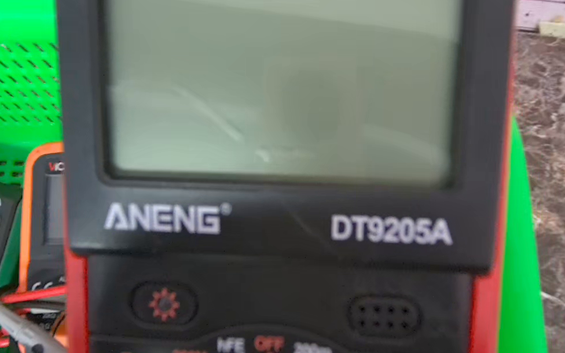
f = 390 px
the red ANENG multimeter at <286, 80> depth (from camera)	64 mm
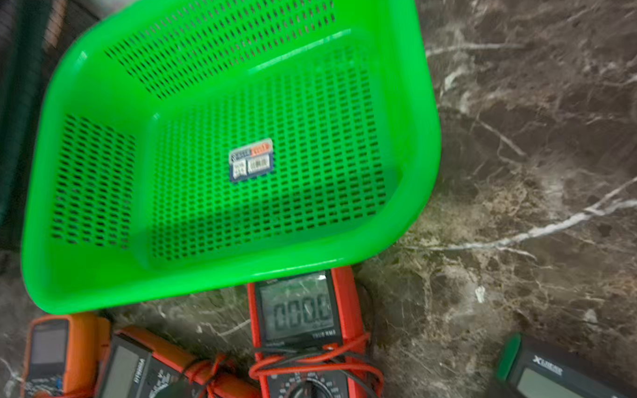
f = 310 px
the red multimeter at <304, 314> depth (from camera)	222 mm
